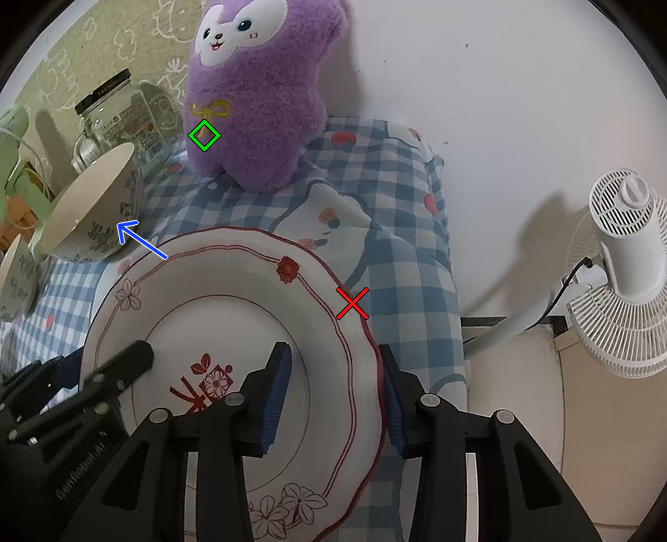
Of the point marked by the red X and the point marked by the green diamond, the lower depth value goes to the point marked by the red X.
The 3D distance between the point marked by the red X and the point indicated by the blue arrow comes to 18.4 cm.
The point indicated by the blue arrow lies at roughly 14.3 cm from the camera.
